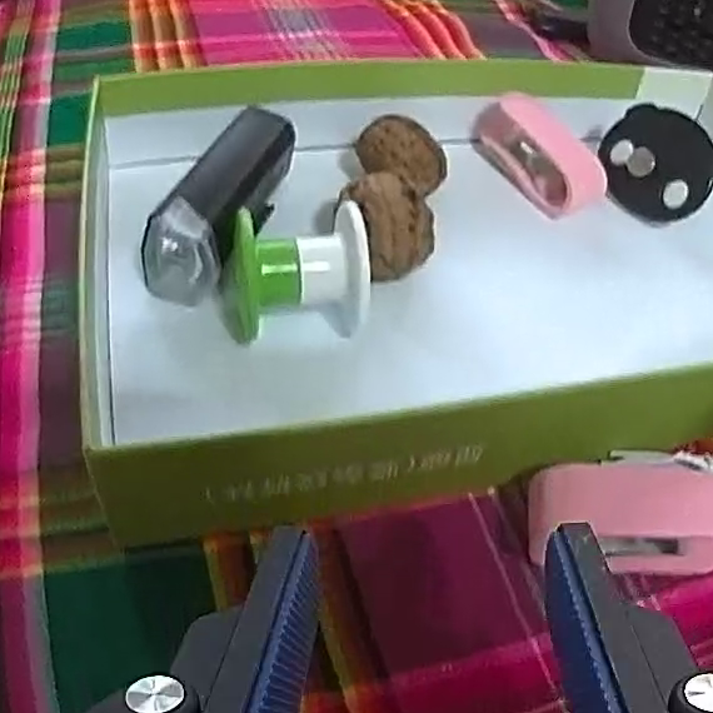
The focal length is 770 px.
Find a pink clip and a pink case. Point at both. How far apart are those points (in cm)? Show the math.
Pink clip: at (632, 520), depth ≈ 15.5 cm
Pink case: at (541, 158), depth ≈ 25.5 cm
Offset in the image plane ≈ 10.1 cm
Depth offset = 25.5 - 15.5 = 10.0 cm
Total distance = √(offset in the image plane² + depth offset²) = √(10.1² + 10.0²) = 14.2 cm
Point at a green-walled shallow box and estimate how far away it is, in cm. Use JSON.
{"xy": [432, 470], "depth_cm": 16.3}
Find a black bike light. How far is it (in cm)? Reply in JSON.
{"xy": [219, 202], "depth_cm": 19.4}
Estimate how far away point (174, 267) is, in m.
0.191
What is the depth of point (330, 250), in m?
0.186
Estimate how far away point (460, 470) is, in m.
0.166
